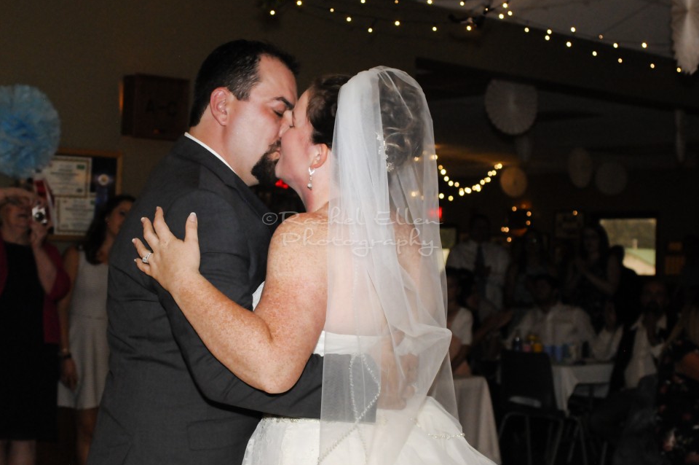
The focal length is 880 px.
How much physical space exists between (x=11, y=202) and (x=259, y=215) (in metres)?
2.29

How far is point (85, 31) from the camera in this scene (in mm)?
4444

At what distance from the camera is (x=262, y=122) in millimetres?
1965

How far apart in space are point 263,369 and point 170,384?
25 cm

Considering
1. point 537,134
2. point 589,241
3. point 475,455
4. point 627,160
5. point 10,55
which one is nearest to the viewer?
point 475,455

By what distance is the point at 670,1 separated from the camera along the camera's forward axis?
553cm

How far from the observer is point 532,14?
19.3 feet

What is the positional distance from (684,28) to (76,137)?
3154mm

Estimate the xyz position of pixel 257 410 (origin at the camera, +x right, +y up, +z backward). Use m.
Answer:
(-0.18, -0.35, -1.72)

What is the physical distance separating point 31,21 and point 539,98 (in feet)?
20.5

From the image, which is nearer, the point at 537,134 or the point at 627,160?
the point at 537,134

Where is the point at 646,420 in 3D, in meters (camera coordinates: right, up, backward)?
(1.51, -0.95, -4.49)

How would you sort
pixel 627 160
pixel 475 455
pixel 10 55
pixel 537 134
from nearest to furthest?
pixel 475 455 < pixel 10 55 < pixel 537 134 < pixel 627 160

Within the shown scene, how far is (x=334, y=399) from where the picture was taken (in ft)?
5.76

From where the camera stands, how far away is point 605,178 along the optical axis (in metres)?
11.0

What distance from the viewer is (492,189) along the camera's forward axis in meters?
16.9

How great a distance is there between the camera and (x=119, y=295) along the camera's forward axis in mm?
1800

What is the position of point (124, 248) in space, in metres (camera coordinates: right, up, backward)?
(-0.46, -0.03, -1.80)

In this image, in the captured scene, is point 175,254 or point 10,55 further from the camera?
point 10,55

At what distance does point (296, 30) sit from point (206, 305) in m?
3.86

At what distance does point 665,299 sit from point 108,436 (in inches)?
191

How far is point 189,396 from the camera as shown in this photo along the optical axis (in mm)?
1745

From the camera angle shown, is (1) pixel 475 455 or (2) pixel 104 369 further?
(2) pixel 104 369
